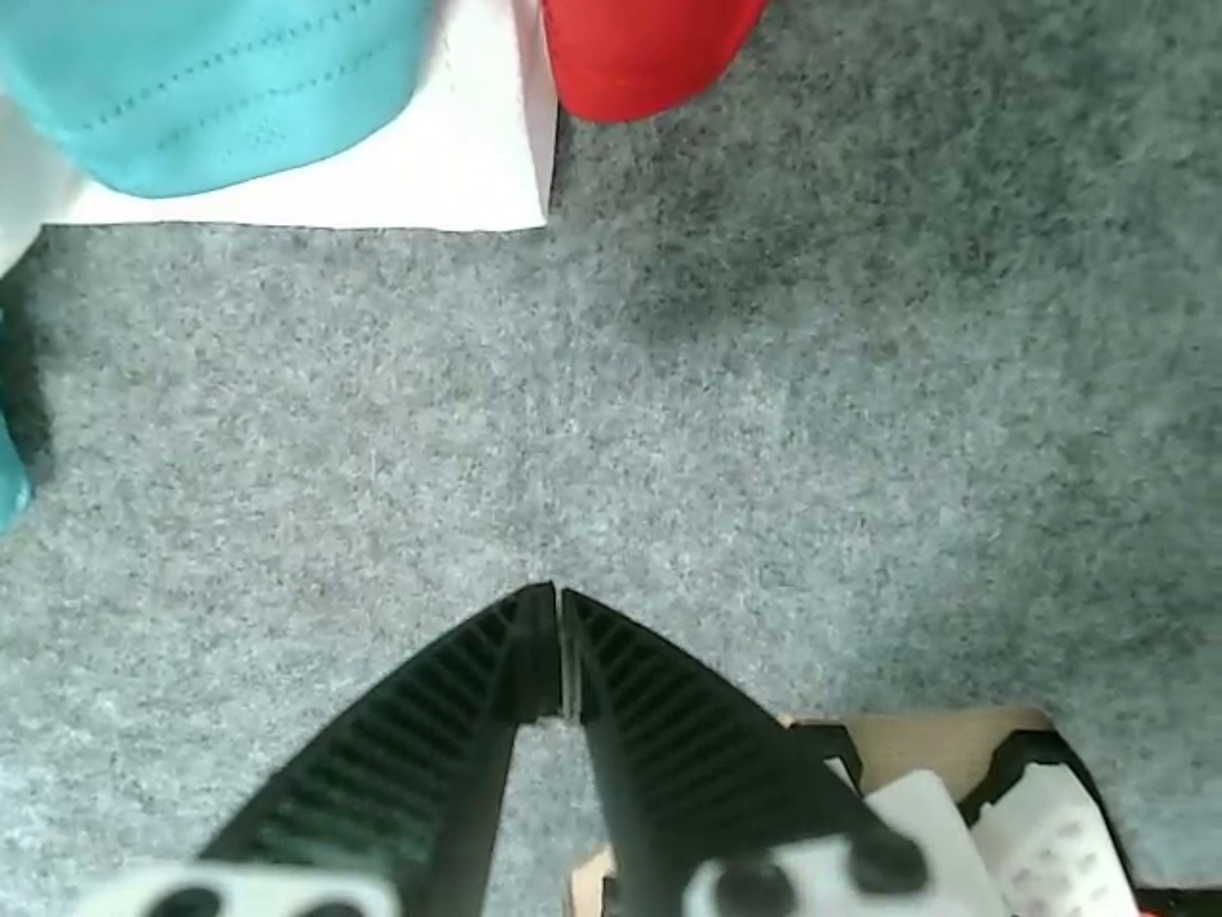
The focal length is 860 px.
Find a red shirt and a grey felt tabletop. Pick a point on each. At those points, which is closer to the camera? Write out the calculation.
Red shirt: at (640, 48), depth ≈ 13.7 cm
Grey felt tabletop: at (860, 381), depth ≈ 17.4 cm
Depths: 13.7 < 17.4
Closer: red shirt
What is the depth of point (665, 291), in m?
0.17
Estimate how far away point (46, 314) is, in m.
0.17
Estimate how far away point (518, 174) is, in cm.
14.5
